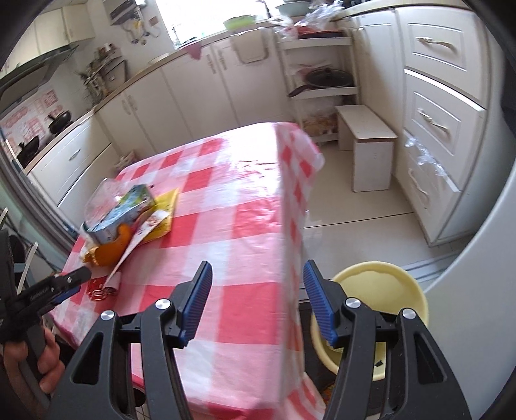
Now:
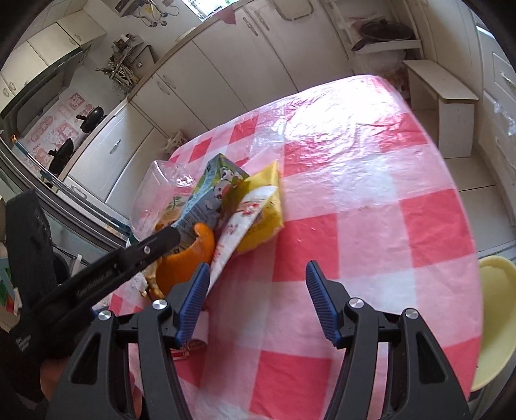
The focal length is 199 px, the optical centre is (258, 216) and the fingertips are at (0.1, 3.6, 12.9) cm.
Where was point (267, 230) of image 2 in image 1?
[160, 231]
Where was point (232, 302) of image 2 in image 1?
[135, 264]
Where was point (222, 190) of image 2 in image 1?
[142, 208]
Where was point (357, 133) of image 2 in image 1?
[234, 166]
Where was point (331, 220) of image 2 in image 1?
[196, 216]
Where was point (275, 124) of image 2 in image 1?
[190, 158]
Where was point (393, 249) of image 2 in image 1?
[222, 230]
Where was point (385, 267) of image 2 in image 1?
[214, 239]
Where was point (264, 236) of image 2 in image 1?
[158, 234]
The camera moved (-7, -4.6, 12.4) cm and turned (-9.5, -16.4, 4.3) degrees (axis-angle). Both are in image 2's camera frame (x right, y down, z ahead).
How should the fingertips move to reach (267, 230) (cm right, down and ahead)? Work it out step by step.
Match in image 1: (160, 231)
Lens distortion: too large to triangulate
Depth by eye: about 16.5 cm
Right of the camera = (x - centre x) * depth / focal length = (267 - 258) * 16.5 / 199 = 0.7 cm
Down from the camera = (y - centre y) * depth / focal length = (230 - 216) * 16.5 / 199 = 1.2 cm
From the fingertips = (right, down, depth) - fingertips = (0.7, 1.2, 16.5) - (0.1, 3.6, 12.9) = (0.6, -2.4, 3.6) cm
Between the fingers? no
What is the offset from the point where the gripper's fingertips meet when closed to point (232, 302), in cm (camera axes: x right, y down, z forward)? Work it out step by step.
Match in image 1: (135, 264)
Lens distortion: large, but it mostly cancels out here
Corrected for the turn = (135, 264) rotated by (9.5, 16.4, -4.3) degrees = (208, 232)
Shift in y = 232 - 302 = -70 px
Pixels from centre = 232 - 216 = 16 px
Depth = (focal length * move down - pixels from centre * move ahead) / shift = (199 * (-4.6) - 16 * 12.4) / (-70) = (-915.4 - 198.4) / (-70) = -1113.8 / (-70) = 15.9 cm
Right of the camera: about -2.2 cm
Down from the camera: about 7.4 cm
From the fingertips = (right, down, depth) - fingertips = (-2.2, 7.4, 15.9) - (0.1, 3.6, 12.9) = (-2.3, 3.8, 3.0) cm
Between the fingers? no
